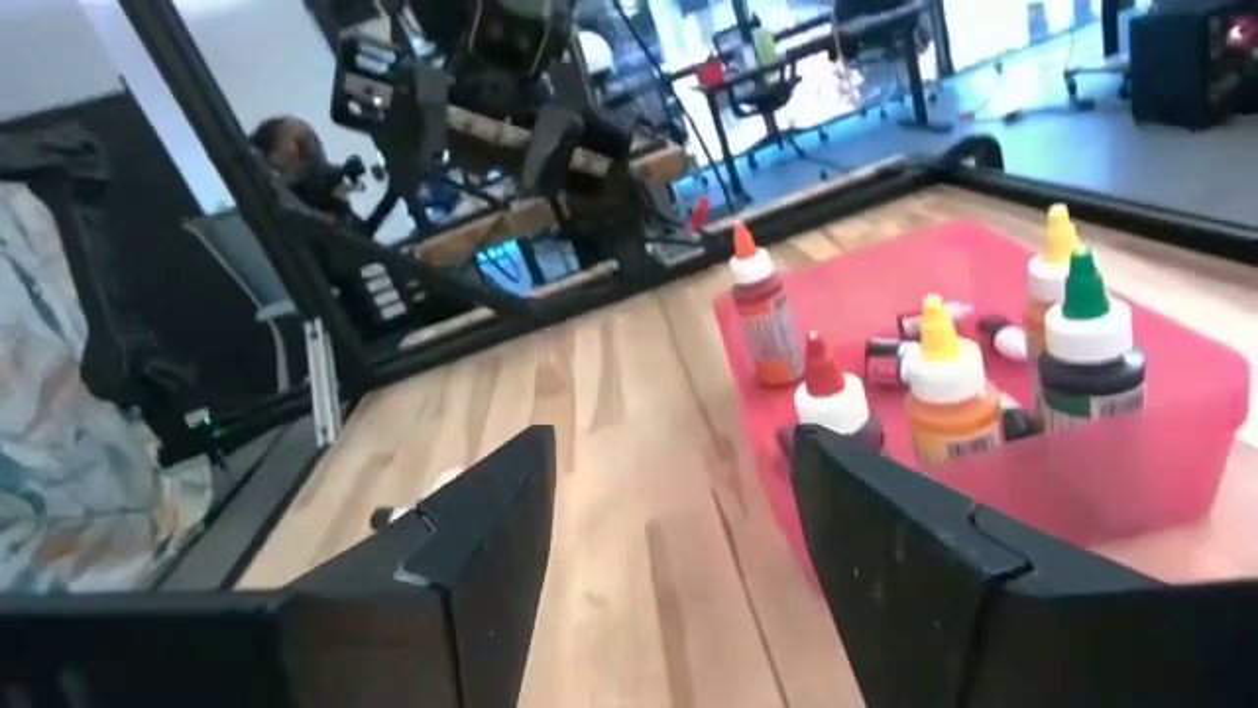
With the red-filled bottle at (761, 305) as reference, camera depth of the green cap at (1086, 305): closer.
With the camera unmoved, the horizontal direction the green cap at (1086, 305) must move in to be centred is left.
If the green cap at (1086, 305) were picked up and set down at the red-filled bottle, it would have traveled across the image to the left.
